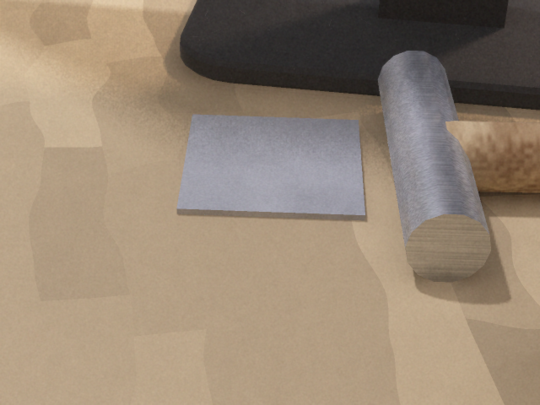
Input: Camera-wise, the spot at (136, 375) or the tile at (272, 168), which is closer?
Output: The spot at (136, 375)
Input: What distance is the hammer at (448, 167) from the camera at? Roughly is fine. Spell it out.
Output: Three hundred sixty-nine millimetres
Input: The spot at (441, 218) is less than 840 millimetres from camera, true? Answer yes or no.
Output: Yes
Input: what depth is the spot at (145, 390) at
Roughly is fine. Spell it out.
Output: Three hundred eighteen millimetres
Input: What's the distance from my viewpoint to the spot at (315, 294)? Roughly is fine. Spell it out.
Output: Three hundred fifty-five millimetres
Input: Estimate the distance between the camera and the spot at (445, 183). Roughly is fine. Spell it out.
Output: Three hundred sixty-one millimetres
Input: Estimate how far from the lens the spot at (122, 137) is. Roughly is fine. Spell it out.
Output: Four hundred thirty millimetres
